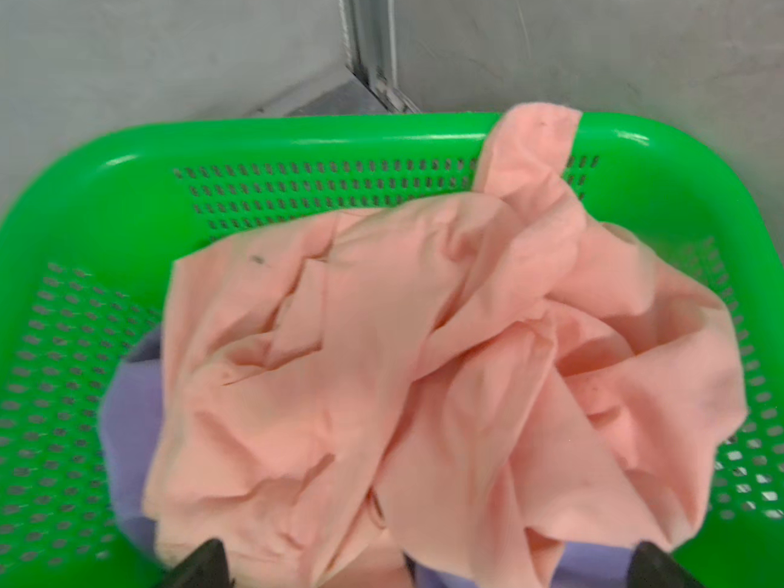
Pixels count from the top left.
1. Looking at this image, would you say the crumpled peach tee sits to the right of the gripper?
No
2. Horizontally, is the basket at (263, 135) on the left of the gripper?
Yes
3. In the image, is the crumpled peach tee down or up with respect to the basket at (263, 135)?
down
